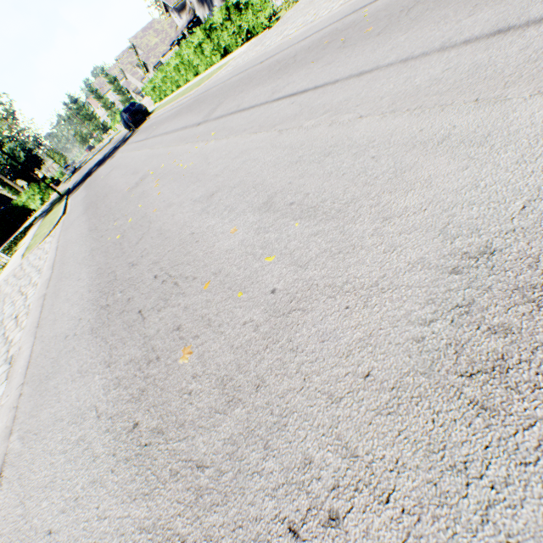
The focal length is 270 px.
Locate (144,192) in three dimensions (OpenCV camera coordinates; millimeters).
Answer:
(-2814, -1760, 6023)

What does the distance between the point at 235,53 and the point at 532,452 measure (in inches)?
681

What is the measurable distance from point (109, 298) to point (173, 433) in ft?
7.73

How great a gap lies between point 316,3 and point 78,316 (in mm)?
11435

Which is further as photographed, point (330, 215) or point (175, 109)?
point (175, 109)

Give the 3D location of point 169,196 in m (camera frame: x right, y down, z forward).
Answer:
(-1.76, -1.29, 4.68)

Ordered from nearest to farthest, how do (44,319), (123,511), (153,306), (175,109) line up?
(123,511) → (153,306) → (44,319) → (175,109)

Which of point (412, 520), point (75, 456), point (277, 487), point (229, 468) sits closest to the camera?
point (412, 520)

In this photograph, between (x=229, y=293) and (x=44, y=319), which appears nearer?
(x=229, y=293)

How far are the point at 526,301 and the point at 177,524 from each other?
179cm

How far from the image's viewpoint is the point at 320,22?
261 inches

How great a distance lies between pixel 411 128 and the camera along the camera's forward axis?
2.08 m

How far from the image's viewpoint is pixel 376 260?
1.53 m

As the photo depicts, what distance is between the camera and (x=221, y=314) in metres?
2.00

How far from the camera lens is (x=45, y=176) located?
59281 mm

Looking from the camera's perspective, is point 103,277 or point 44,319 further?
point 44,319

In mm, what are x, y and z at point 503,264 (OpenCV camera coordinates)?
(996, -31, 1165)

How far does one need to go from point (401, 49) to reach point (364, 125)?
1424 millimetres

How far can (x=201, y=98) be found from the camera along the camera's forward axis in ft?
35.0

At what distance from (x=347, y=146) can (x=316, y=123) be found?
91 cm

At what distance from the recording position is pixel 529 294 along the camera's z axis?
105cm

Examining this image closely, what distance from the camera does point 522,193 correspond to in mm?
1306

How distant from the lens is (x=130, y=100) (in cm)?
7725
